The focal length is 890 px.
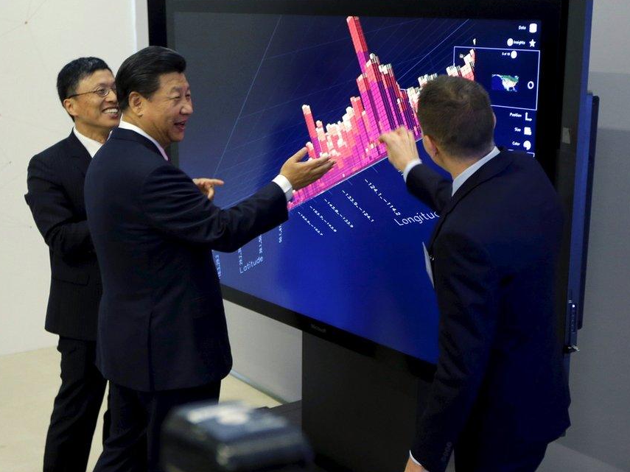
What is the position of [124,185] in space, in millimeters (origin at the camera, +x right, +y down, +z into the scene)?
(-532, -142, 2477)

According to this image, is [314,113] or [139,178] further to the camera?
[314,113]

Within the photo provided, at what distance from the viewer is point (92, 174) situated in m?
2.58

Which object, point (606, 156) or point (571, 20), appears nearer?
point (571, 20)

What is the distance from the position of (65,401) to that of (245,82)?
1.35 meters

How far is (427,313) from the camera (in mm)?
2718

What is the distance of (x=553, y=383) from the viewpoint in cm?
209

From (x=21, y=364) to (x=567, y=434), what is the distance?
3.18 meters

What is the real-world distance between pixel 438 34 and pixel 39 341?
352 cm

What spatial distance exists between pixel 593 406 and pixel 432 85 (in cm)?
131

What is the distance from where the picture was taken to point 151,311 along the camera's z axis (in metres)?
2.60

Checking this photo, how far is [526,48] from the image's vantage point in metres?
2.27

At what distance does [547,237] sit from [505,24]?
0.66 m

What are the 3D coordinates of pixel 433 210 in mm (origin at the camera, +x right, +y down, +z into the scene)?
(332, -72, 2487)

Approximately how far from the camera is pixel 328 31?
2.94 meters

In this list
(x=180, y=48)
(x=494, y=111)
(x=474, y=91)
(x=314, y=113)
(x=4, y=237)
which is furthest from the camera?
(x=4, y=237)

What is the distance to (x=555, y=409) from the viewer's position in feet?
6.91

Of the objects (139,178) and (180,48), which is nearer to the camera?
(139,178)

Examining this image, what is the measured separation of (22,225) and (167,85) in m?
2.81

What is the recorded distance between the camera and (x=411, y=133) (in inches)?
104

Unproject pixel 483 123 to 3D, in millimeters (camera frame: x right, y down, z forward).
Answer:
(385, -258, 2038)

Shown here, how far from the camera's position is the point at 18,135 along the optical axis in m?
4.95

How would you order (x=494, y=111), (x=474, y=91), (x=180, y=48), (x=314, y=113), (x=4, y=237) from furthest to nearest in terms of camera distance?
(x=4, y=237)
(x=180, y=48)
(x=314, y=113)
(x=494, y=111)
(x=474, y=91)
